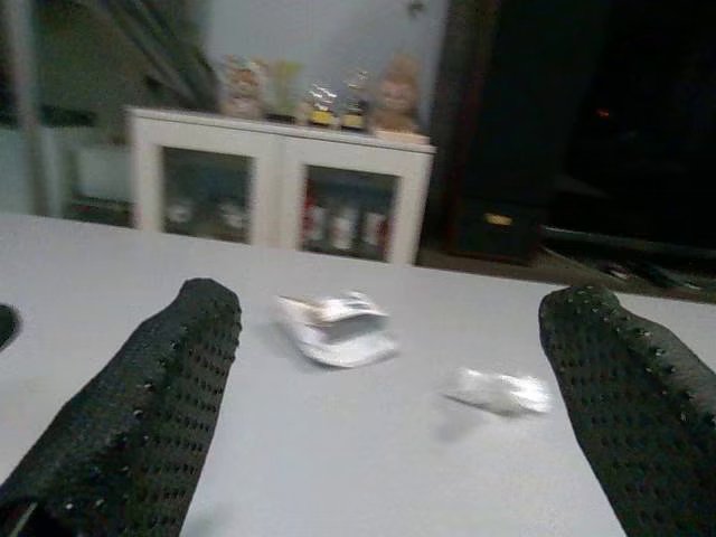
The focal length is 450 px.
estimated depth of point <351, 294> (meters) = 0.477
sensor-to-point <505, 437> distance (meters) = 0.348
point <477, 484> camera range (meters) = 0.297
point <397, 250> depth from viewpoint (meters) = 1.102
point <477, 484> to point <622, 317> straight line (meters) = 0.258
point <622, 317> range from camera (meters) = 0.080
